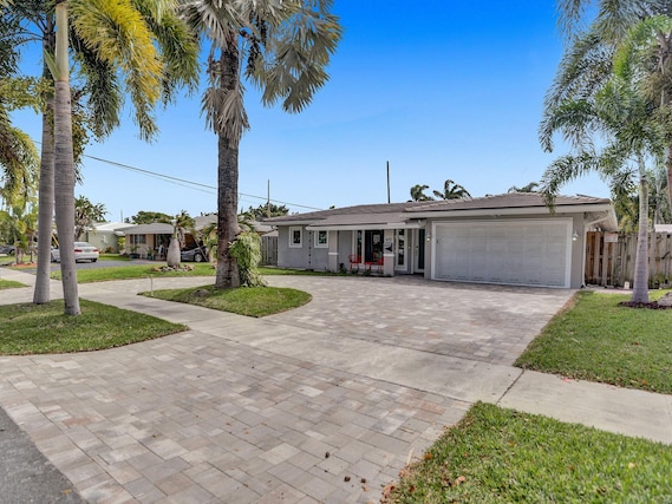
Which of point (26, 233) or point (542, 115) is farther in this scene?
point (26, 233)

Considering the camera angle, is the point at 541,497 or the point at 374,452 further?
the point at 374,452

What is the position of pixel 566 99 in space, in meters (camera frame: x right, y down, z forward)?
(6.83, -4.52, 11.42)

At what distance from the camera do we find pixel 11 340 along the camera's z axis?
6133 mm

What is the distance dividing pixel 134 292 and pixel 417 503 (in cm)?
1236

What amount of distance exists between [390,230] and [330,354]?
42.6 ft

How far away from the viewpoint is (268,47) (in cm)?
1176

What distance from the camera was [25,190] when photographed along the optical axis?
13543 millimetres

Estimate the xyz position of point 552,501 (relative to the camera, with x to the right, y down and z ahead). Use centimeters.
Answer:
(137, 158, 243)

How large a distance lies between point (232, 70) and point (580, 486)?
1177cm

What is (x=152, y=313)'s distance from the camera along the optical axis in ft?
28.8

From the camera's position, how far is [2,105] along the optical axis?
28.9 feet

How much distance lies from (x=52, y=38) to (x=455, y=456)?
11462 mm

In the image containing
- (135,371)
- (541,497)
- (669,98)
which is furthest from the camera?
(669,98)

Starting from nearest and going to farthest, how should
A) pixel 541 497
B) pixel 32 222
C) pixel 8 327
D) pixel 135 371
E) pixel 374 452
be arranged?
pixel 541 497
pixel 374 452
pixel 135 371
pixel 8 327
pixel 32 222

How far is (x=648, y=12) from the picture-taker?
985cm

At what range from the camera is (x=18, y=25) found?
8606 millimetres

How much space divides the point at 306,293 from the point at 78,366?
283 inches

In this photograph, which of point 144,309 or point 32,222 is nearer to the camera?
point 144,309

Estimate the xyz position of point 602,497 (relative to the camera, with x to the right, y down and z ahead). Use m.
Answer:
(1.69, 1.55, 2.44)

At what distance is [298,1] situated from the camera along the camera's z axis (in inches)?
423

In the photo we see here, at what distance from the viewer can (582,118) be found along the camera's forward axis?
1000 cm

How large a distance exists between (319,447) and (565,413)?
2.54m
